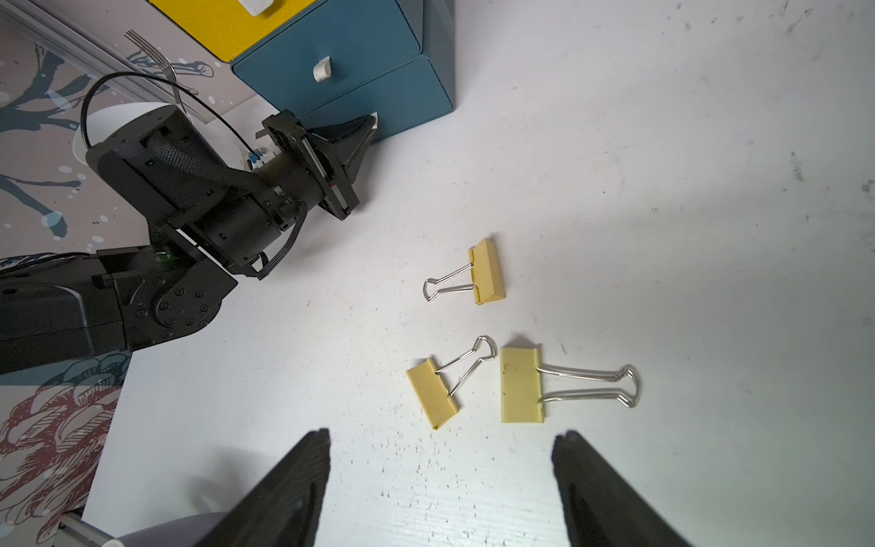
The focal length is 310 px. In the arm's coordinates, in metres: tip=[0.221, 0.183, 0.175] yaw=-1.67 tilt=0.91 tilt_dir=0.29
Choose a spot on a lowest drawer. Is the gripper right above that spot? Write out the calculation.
Lowest drawer: pixel (408, 94)
Going straight down, the gripper lands at: (533, 417)
Offset right in the picture ≈ -0.097 m
Offset up in the picture ≈ 0.301 m
Picture right, in the arm's axes = (cos(yaw), sin(yaw)) = (cos(-1.67), sin(-1.67)) = (-0.099, -0.995)
Picture up, in the arm's axes = (-sin(yaw), cos(yaw)) = (0.995, -0.099)
Move = offset right × picture right + offset up × picture up = -0.097 × (-0.099, -0.995) + 0.301 × (0.995, -0.099) = (0.309, 0.067) m
Target = tip + move = (0.221, 0.183) + (0.309, 0.067) = (0.530, 0.250) m
Distance to move = √(0.309² + 0.067²) = 0.316 m
Lined up (within 0.02 m)? 0.316 ≥ 0.02, so no
